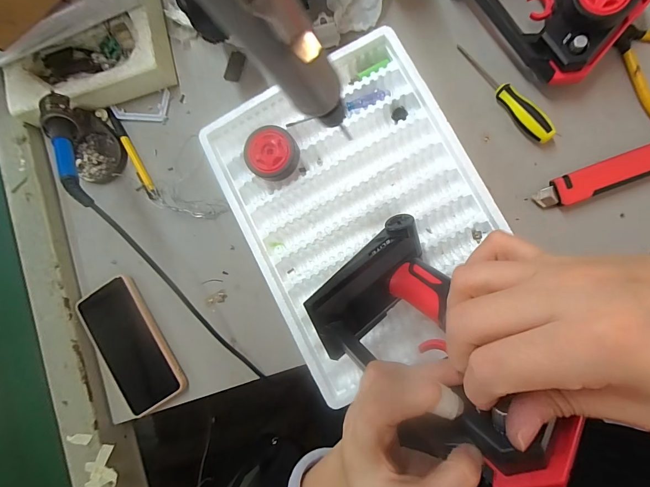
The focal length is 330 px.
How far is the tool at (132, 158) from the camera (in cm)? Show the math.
Edges: (108, 108), (156, 199)
Real size across the line of sight: about 13.2 cm
Apparent size = sqrt((156 - 108)^2 + (199 - 108)^2) = 103 px
Distance from the camera = focal length * real size / apparent size = 330 * 13.2 / 103 = 42.3 cm
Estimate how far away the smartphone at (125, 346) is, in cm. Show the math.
Edges: (95, 290), (160, 405)
Real size across the line of sight: about 15.9 cm
Apparent size = sqrt((160 - 95)^2 + (405 - 290)^2) = 132 px
Distance from the camera = focal length * real size / apparent size = 330 * 15.9 / 132 = 39.8 cm
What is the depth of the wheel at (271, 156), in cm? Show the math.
Edges: (243, 153), (300, 153)
Real size across the line of sight: about 6.4 cm
Apparent size = 300 - 243 = 57 px
Distance from the camera = focal length * real size / apparent size = 330 * 6.4 / 57 = 37.1 cm
